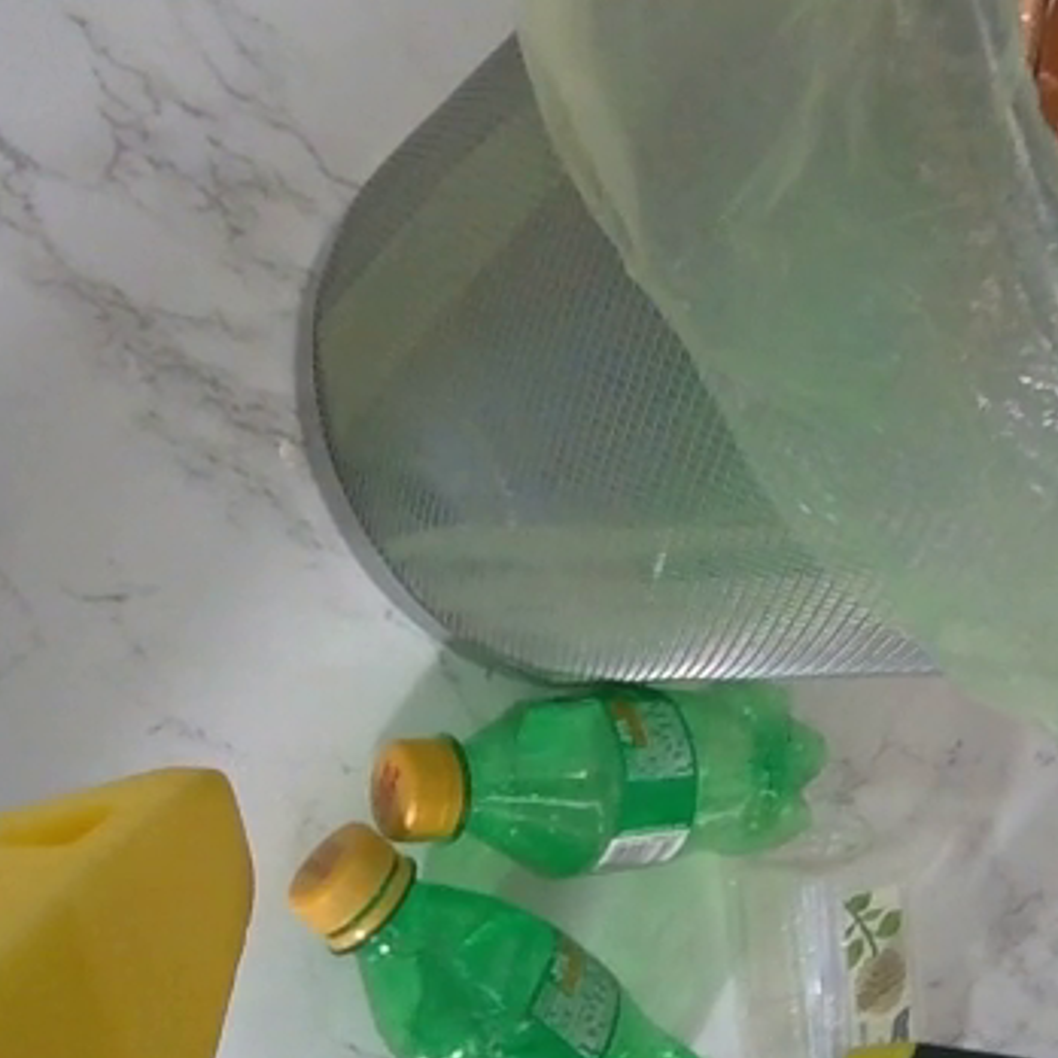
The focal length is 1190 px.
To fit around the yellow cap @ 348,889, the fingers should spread 3 cm.
